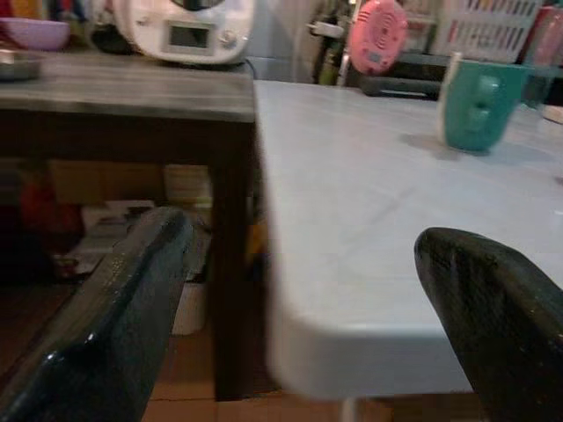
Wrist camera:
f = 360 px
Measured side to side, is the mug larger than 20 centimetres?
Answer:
no
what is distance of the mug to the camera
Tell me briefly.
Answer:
About 36.6 centimetres.
